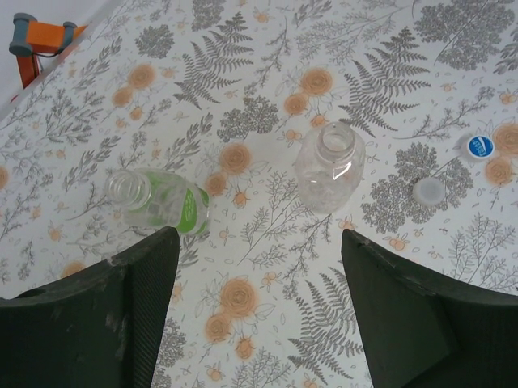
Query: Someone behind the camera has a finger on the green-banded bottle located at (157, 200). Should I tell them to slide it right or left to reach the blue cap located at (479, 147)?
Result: Right.
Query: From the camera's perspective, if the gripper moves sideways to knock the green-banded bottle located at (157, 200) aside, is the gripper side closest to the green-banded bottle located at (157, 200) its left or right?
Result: Left.
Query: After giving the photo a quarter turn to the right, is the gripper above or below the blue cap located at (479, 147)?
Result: Above.
